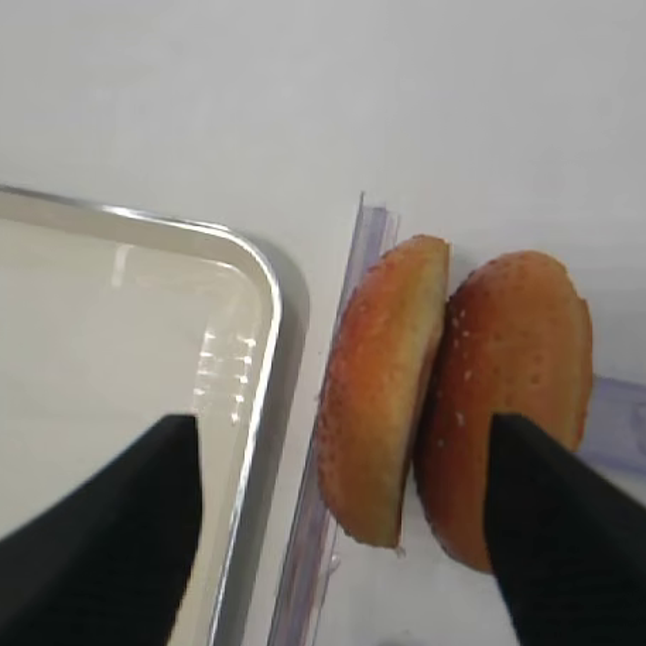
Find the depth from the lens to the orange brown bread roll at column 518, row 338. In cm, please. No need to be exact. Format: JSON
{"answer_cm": 18}

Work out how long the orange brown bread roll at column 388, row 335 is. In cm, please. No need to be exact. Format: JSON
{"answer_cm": 8}

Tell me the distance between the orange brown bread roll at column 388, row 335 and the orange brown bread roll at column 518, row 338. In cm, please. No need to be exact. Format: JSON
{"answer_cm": 3}

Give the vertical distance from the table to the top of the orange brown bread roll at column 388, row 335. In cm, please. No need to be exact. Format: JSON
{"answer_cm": 10}

